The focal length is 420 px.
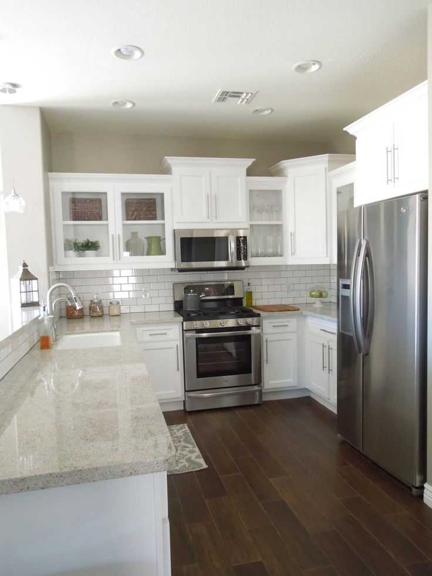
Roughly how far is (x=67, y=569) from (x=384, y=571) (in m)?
1.44

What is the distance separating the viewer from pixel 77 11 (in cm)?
214

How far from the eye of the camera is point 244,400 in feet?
13.3

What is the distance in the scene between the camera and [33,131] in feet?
11.3

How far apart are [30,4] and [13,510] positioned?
2.25 m

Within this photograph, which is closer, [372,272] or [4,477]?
[4,477]

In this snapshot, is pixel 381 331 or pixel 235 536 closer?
pixel 235 536

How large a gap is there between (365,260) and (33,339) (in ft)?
7.26

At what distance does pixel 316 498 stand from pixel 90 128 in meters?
3.66

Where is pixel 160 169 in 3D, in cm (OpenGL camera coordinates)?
(-58, 124, -436)

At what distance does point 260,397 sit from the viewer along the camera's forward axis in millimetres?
4074

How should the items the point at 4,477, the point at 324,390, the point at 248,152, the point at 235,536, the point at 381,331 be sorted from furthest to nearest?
the point at 248,152
the point at 324,390
the point at 381,331
the point at 235,536
the point at 4,477

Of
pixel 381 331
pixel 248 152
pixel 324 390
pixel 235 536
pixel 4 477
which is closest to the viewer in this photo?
pixel 4 477

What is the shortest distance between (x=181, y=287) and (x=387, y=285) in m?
2.28

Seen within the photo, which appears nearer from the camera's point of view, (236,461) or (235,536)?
(235,536)

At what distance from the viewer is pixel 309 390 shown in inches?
170

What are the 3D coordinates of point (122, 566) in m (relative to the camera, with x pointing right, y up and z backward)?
(-0.27, -0.79, -1.19)

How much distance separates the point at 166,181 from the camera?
4016mm

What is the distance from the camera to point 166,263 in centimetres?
408

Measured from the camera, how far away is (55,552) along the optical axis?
1137 millimetres

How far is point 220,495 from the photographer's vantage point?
2514 millimetres

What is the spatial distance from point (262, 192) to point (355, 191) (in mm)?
1376

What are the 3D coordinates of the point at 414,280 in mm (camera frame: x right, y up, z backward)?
(1118, 43, -2348)
